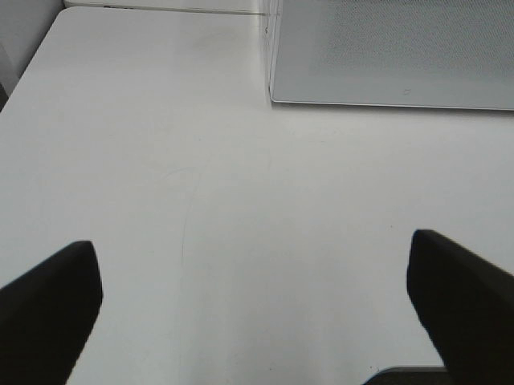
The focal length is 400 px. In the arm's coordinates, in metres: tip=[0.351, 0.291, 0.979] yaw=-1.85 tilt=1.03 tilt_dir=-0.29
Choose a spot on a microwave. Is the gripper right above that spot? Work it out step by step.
Microwave: pixel (393, 52)
Spot straight below the gripper: below the picture
Offset right in the picture ≈ 0.172 m
Offset up in the picture ≈ 0.361 m
Picture right, in the arm's axes = (cos(yaw), sin(yaw)) = (cos(-1.85), sin(-1.85)) = (-0.276, -0.961)
Picture up, in the arm's axes = (-sin(yaw), cos(yaw)) = (0.961, -0.276)
Move = offset right × picture right + offset up × picture up = 0.172 × (-0.276, -0.961) + 0.361 × (0.961, -0.276) = (0.299, -0.265) m
New position = tip + move = (0.351, 0.291) + (0.299, -0.265) = (0.650, 0.026) m
Distance to move = √(0.299² + (-0.265)²) = 0.400 m
Lined up (within 0.02 m)? 0.400 ≥ 0.02, so no
